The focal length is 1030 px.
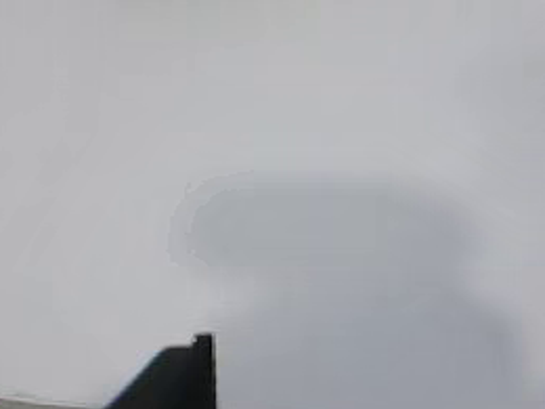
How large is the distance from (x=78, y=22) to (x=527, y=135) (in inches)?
7.36

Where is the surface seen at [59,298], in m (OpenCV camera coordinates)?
(-0.071, 0.032, 0.357)

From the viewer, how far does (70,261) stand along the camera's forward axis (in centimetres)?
36.5

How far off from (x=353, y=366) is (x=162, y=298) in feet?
0.23

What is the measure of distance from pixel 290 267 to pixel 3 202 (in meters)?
0.10

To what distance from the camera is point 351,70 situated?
41.3 cm

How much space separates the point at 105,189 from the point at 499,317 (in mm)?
149

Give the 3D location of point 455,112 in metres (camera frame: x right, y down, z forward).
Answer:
(0.072, -0.036, 0.399)

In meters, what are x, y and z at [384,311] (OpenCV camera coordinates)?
(0.038, 0.037, 0.350)

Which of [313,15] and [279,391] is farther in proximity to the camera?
[313,15]

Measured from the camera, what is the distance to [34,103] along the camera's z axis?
0.41 meters

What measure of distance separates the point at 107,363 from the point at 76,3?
16.6cm

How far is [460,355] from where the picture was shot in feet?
1.11

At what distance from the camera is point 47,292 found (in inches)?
14.10

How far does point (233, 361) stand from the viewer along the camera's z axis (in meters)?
0.34

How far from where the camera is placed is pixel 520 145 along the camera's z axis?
1.276 ft

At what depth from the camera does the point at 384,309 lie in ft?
1.15

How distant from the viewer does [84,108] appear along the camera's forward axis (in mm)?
404

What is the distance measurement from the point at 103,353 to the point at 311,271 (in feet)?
0.24
